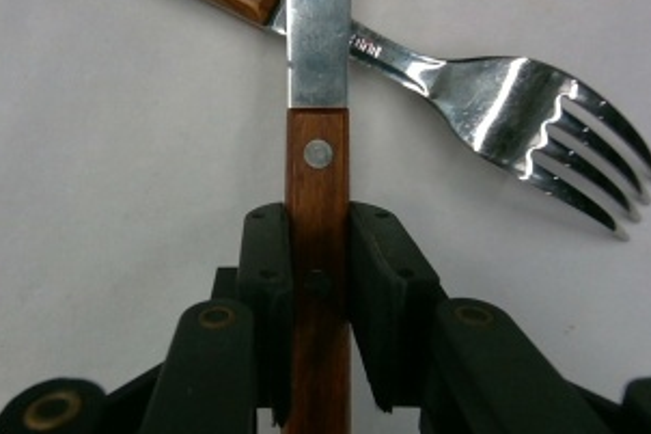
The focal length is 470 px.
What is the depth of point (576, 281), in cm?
11.8
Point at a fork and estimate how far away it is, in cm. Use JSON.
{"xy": [505, 98], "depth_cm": 10.2}
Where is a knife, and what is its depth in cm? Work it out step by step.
Position in the image: (317, 428)
Edge pixels: (286, 209), (344, 209)
Apparent size = 344 - 286 = 58 px
Real size ~ 1.1 cm
Depth = focal length * real size / apparent size = 470 * 1.1 / 58 = 8.9 cm
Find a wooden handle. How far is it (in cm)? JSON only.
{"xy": [257, 3], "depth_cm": 9.9}
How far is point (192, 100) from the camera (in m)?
0.116
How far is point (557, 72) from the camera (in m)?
0.100
